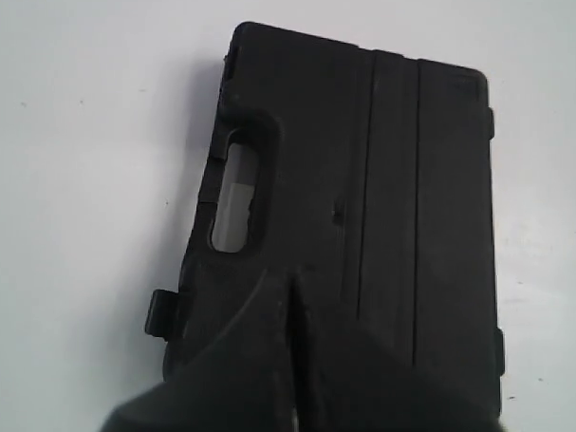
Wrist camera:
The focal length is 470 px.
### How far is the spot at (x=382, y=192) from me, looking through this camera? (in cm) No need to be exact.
33

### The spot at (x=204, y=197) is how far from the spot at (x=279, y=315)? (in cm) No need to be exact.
25

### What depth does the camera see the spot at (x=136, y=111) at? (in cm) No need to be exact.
38

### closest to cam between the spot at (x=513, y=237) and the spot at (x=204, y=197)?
spot at (x=204, y=197)

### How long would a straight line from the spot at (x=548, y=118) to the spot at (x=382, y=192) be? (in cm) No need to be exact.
23

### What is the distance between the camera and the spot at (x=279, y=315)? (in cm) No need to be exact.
9

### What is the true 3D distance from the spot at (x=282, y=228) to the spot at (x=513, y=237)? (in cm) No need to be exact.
22

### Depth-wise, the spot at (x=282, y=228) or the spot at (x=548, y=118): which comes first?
spot at (x=282, y=228)

